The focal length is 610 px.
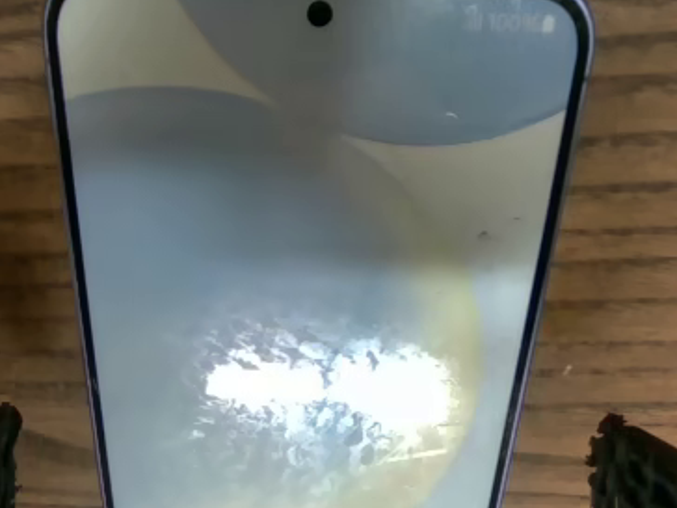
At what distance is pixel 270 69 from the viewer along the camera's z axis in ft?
0.282

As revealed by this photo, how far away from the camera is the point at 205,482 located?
115 millimetres

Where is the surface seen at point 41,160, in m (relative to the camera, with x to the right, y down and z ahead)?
(-0.048, -0.015, 0.095)

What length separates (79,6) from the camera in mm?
82

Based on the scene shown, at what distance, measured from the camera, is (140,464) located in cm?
11.4

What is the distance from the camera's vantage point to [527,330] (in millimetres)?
108

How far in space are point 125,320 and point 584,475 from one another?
0.097 m

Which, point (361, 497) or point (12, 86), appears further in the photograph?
point (361, 497)

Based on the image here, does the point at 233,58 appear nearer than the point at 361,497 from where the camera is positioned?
Yes

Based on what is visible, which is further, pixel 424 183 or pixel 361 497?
pixel 361 497

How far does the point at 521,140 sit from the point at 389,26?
27mm

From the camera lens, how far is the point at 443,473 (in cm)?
11.8

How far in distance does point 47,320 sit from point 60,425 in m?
0.023

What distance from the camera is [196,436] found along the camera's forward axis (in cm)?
11.1

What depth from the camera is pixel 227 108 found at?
88 mm

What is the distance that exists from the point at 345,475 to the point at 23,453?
0.209ft

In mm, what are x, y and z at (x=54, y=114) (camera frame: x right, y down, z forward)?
(-43, -21, 90)

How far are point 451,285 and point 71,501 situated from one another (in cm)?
9.0

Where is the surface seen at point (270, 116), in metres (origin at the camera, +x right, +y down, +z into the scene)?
(-0.010, -0.020, 0.089)

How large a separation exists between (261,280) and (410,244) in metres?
0.025

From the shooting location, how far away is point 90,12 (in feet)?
0.270
